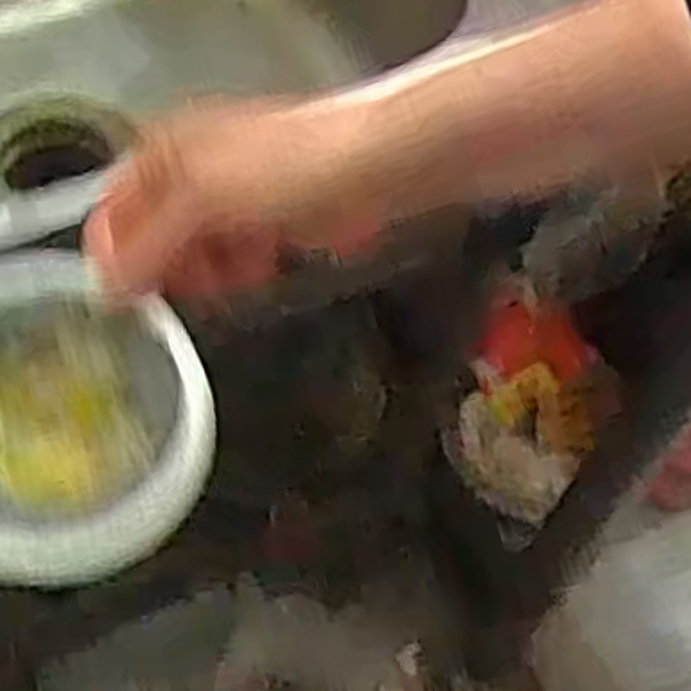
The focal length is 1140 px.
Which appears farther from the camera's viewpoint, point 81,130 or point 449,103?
point 81,130

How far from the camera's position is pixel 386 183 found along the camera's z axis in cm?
40.9

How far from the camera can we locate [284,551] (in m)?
1.112

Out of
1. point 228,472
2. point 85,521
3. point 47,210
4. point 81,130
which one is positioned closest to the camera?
point 85,521

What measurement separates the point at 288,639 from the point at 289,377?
277 millimetres

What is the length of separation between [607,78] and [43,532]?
0.246 meters

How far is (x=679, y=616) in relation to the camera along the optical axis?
1007 mm

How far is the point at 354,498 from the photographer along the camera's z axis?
111.2 cm

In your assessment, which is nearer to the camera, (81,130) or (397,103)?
(397,103)

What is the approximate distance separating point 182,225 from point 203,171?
0.069ft

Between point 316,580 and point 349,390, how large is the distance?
8.06 inches

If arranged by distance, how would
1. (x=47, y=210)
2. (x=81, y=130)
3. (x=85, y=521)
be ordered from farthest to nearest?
(x=81, y=130)
(x=47, y=210)
(x=85, y=521)

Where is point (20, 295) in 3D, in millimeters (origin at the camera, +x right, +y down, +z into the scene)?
(-117, -18, 400)

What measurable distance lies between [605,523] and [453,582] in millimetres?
169

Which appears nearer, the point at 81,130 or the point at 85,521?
the point at 85,521

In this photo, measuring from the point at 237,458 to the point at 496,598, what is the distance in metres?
0.305

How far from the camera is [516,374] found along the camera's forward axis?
1070mm

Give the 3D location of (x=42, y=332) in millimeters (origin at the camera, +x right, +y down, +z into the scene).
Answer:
(-109, -4, 401)

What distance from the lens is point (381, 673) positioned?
1151mm

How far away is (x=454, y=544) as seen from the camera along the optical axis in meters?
1.147

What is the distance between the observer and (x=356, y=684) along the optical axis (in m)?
1.150

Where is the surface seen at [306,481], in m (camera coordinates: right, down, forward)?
(-0.039, 0.130, 1.094)

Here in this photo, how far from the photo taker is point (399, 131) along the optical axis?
15.82 inches
